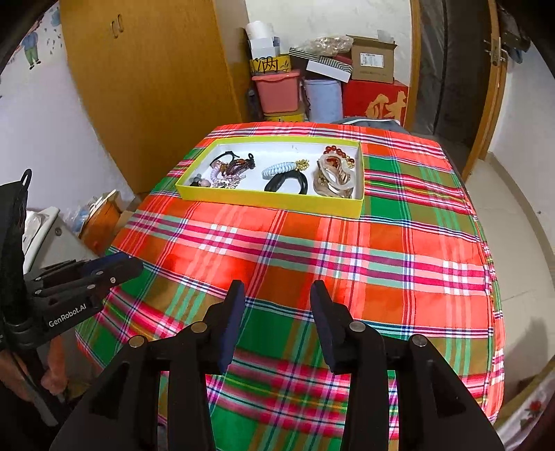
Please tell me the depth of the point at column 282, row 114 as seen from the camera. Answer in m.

Approx. 0.943 meters

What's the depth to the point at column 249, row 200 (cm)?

Approx. 28.8 centimeters

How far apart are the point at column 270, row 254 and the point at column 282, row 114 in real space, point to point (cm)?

Approx. 93.0 centimeters

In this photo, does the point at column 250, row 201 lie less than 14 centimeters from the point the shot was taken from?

No

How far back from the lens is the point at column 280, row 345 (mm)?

Approx. 181 millimeters

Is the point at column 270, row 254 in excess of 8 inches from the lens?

Yes

